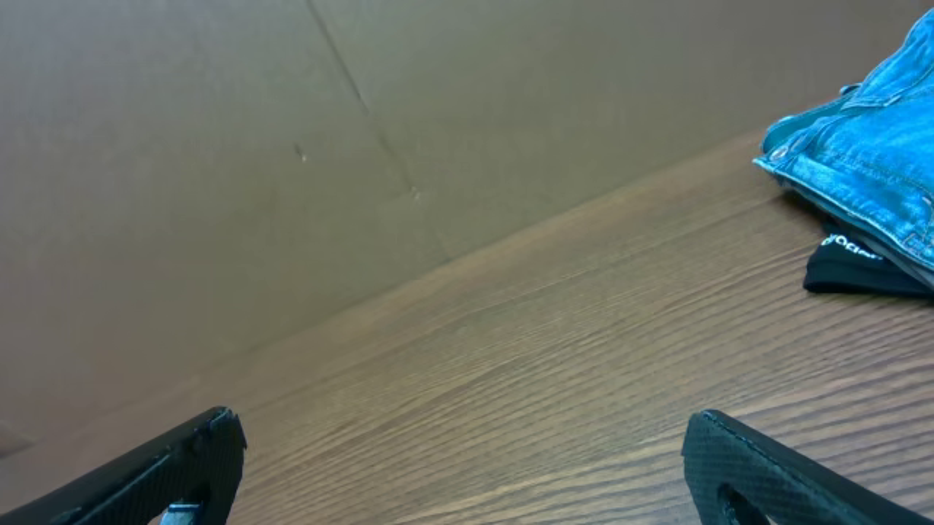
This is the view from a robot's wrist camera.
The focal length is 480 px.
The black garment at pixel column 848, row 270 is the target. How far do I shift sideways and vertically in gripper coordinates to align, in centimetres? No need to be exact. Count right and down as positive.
(24, 6)
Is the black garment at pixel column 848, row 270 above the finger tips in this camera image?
yes
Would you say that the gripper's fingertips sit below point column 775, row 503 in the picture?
no
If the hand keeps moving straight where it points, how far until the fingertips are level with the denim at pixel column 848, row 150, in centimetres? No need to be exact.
26
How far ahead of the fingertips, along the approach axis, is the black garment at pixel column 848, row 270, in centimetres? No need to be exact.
20
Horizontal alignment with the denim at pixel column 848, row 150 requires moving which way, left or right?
right
